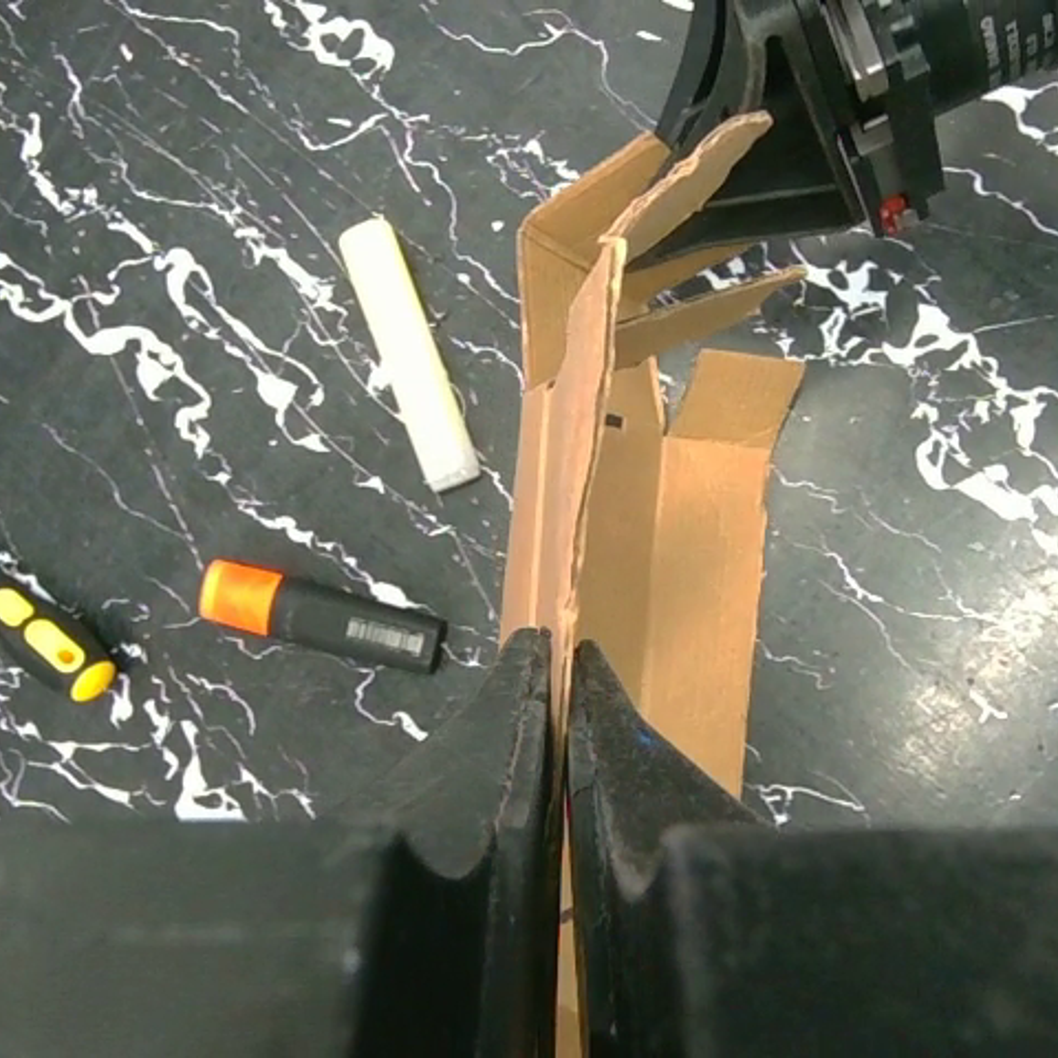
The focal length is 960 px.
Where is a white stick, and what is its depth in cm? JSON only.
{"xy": [371, 247], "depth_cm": 40.2}
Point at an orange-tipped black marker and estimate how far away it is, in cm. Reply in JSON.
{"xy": [267, 605], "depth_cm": 40.3}
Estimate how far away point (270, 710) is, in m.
0.418
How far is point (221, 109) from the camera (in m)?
0.434
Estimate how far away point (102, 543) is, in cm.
43.4
